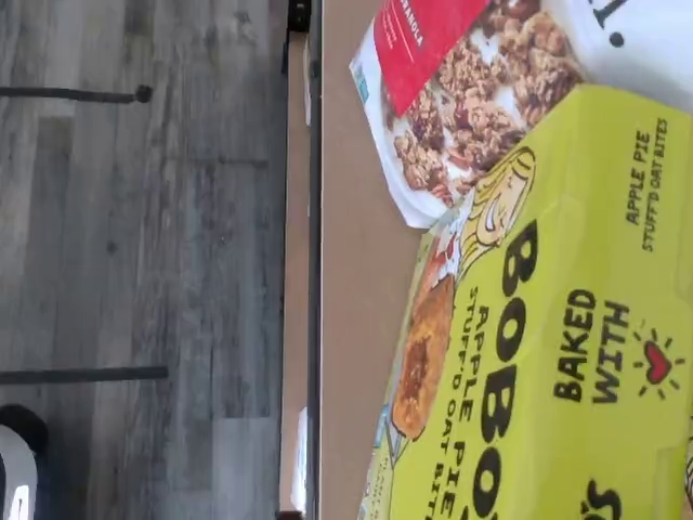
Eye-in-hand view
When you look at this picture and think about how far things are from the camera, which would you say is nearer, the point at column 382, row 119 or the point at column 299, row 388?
The point at column 382, row 119
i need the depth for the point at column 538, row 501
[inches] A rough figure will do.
Roughly 6 inches
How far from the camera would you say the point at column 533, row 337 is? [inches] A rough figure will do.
Roughly 7 inches
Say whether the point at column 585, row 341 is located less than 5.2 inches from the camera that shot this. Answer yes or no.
No
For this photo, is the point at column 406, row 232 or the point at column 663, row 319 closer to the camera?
The point at column 663, row 319
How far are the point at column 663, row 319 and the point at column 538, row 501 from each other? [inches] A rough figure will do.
Roughly 2 inches
